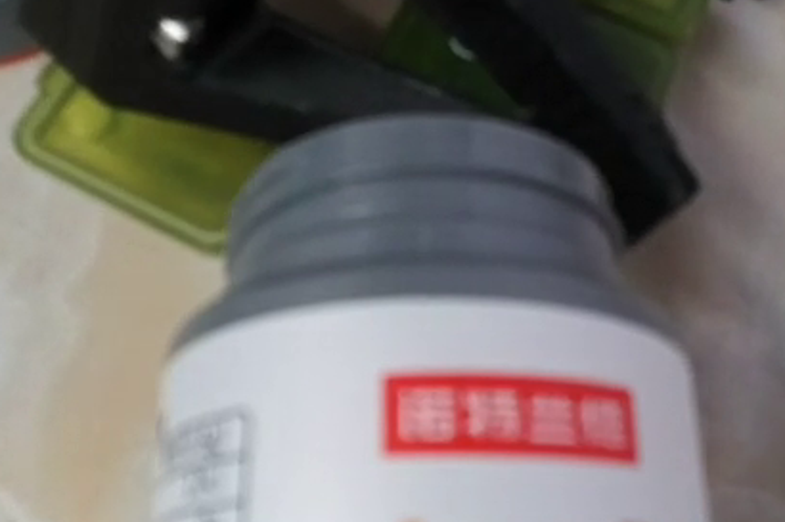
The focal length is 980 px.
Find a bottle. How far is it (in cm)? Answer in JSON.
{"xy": [427, 406], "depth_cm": 6.7}
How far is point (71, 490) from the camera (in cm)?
13.5
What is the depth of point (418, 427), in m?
0.066
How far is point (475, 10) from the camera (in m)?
0.103
